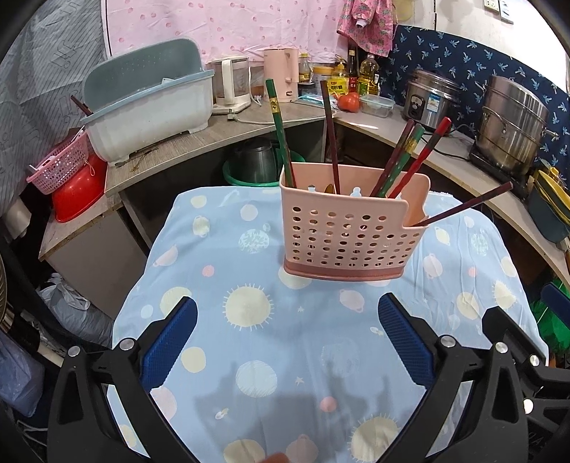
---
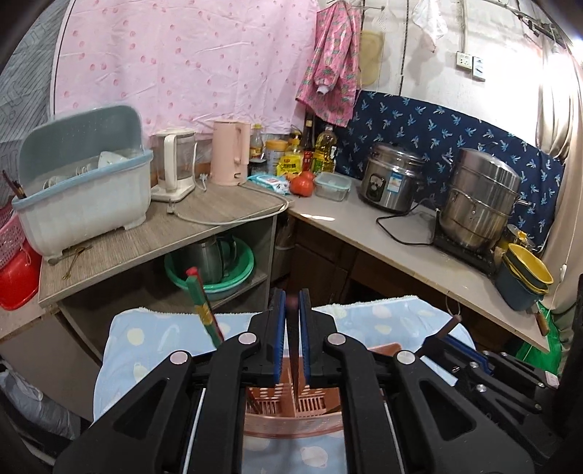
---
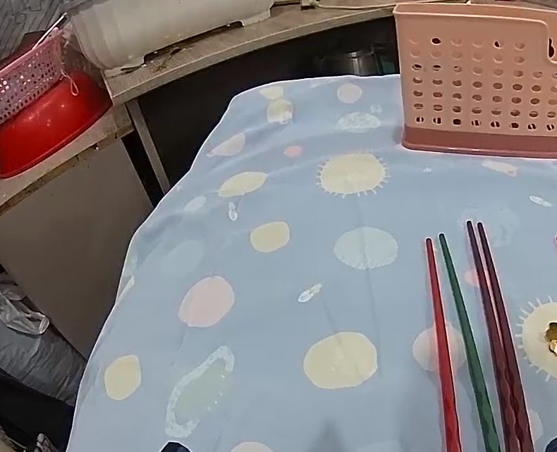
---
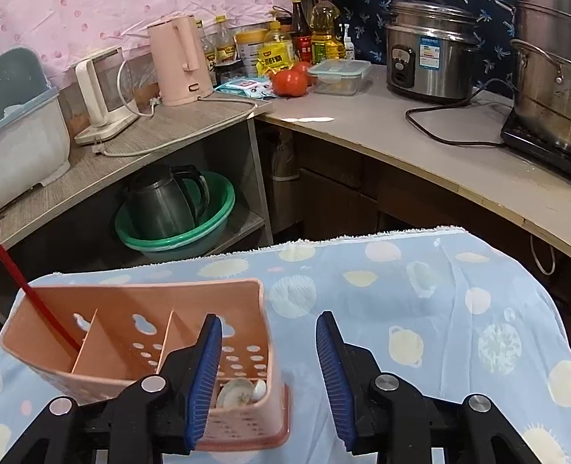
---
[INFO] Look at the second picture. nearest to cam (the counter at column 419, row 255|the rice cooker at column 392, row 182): The counter.
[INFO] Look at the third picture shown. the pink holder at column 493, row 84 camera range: 0.358 m.
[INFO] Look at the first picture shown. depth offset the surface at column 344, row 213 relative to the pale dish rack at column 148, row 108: -0.209 m.
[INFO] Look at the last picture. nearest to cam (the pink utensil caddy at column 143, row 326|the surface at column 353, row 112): The pink utensil caddy at column 143, row 326.
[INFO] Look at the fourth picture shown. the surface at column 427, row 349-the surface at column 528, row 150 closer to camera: The surface at column 427, row 349.
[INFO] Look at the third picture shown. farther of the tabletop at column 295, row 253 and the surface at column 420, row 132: The surface at column 420, row 132.
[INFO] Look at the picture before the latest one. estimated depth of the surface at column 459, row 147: 0.413 m.
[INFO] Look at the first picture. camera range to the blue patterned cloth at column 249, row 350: 0.241 m.
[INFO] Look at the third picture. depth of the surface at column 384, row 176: 0.394 m.
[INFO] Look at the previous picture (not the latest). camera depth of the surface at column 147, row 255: 0.396 m.
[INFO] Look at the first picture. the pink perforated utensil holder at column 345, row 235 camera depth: 0.254 m.
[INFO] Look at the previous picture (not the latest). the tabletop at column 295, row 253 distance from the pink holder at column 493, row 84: 0.242 m.
